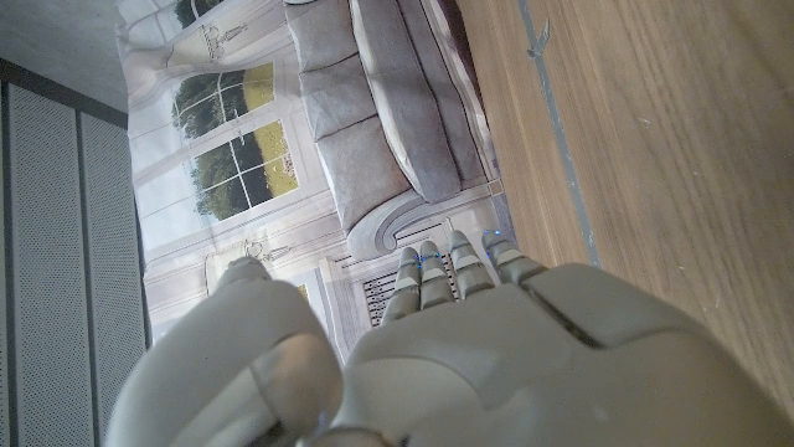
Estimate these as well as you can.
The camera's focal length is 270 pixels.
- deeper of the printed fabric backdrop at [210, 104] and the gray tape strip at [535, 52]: printed fabric backdrop
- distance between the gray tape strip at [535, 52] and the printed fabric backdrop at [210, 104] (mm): 683
